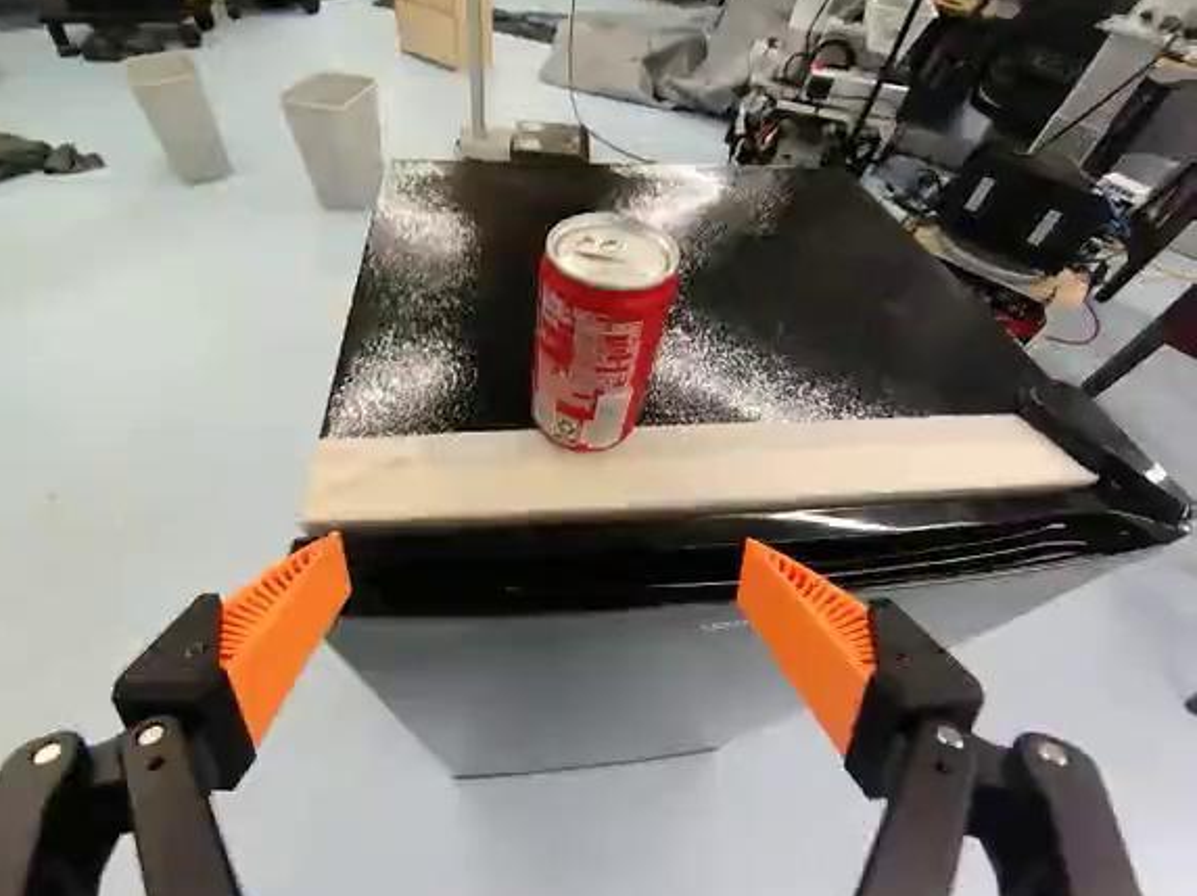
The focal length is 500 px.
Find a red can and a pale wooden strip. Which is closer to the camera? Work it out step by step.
Red can: at (602, 333), depth ≈ 20.8 cm
Pale wooden strip: at (738, 468), depth ≈ 26.8 cm
Compare the depths: 20.8 < 26.8
Answer: red can
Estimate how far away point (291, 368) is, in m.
1.413
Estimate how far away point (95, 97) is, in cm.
254.2
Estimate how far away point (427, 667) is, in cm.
30.7
